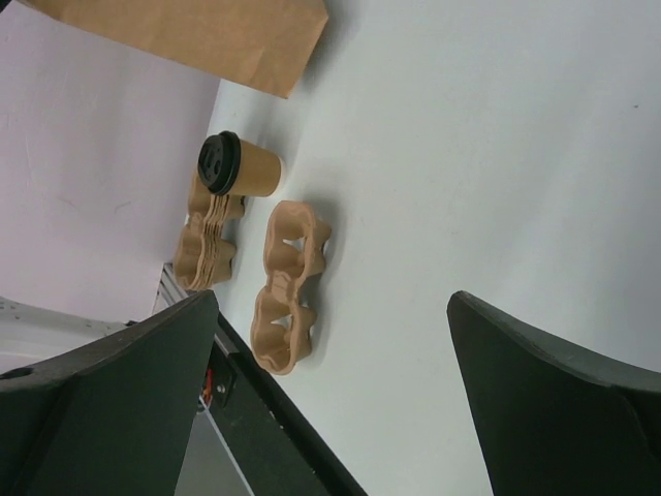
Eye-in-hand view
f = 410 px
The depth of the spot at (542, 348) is 0.088m.
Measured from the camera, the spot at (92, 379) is 0.074m away.
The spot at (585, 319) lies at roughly 0.286m from the camera.
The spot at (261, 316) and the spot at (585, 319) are 0.372m apart.
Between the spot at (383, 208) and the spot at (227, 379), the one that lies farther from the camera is the spot at (227, 379).
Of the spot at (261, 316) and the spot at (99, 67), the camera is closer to the spot at (261, 316).
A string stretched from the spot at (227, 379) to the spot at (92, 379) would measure 0.613m.
